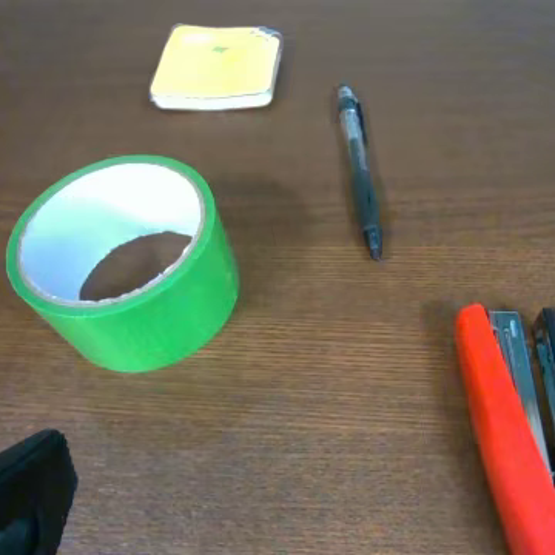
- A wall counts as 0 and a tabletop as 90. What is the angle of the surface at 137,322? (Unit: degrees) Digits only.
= 1
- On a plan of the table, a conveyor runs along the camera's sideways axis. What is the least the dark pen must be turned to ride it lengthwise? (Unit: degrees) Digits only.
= 88
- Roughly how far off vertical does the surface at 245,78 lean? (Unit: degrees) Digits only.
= 89
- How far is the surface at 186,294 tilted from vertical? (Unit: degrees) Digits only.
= 2
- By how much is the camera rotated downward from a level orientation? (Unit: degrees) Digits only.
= 54
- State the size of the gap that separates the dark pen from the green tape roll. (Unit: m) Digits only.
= 0.065
